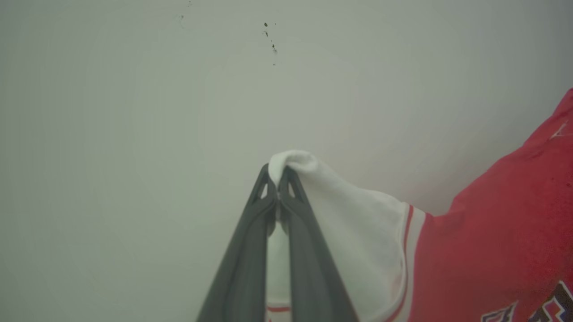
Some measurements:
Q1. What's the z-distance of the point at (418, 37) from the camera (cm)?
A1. approximately 29.0 cm

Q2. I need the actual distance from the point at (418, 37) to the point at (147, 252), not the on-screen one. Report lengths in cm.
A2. approximately 44.5 cm

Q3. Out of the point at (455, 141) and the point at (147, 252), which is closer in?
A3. the point at (147, 252)

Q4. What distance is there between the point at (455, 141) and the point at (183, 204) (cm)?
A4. approximately 37.4 cm

